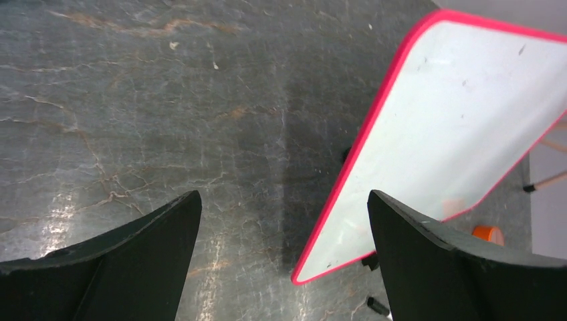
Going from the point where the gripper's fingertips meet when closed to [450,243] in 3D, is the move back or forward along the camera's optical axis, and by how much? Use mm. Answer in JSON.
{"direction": "back", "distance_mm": 67}

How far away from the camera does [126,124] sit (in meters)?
0.273

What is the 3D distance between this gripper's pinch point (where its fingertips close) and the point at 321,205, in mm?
245

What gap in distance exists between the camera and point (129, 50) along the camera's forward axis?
0.281 m

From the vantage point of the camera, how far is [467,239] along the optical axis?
0.087 m

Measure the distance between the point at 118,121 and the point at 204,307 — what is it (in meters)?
0.203

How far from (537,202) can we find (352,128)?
0.670 metres

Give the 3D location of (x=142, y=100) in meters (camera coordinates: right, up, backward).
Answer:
(-0.143, 0.060, -0.283)

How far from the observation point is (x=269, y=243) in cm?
34.1

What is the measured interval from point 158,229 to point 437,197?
375 mm

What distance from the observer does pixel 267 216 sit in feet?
1.126

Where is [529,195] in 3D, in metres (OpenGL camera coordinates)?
(0.632, -0.089, -0.753)

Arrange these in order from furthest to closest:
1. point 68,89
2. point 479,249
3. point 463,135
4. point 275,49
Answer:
point 275,49
point 463,135
point 68,89
point 479,249

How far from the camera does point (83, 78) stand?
258 mm

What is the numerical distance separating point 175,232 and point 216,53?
26.4cm

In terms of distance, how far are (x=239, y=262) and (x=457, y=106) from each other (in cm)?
26.2

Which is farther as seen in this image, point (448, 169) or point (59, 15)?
point (448, 169)

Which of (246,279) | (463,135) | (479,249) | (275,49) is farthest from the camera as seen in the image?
(275,49)

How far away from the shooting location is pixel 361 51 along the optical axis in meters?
0.458

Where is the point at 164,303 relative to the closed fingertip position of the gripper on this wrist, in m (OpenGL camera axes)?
(-0.043, -0.034, 0.044)

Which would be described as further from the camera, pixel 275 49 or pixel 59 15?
pixel 275 49

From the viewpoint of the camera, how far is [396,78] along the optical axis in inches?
6.89

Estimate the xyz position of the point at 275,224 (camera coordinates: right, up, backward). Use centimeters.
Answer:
(-1.5, -7.5, -34.7)

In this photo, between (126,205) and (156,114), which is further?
(156,114)

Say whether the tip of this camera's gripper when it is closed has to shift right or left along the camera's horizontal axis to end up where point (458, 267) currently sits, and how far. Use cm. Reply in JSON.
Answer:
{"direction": "right", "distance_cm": 4.4}

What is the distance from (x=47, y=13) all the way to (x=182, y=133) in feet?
0.490

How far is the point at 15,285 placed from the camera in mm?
49
